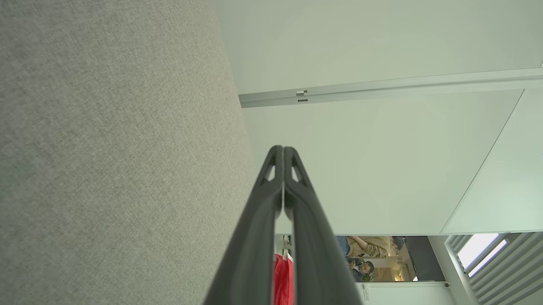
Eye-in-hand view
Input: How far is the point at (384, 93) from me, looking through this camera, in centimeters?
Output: Somewhere near 68 cm.
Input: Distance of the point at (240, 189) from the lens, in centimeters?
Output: It's roughly 35 cm from the lens.
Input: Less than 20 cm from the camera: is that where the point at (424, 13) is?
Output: No.
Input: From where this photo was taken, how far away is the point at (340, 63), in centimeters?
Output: Somewhere near 64 cm.
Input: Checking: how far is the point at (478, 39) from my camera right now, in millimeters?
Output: 571 mm from the camera.
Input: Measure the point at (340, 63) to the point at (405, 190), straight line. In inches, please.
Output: That's roughly 25 in.
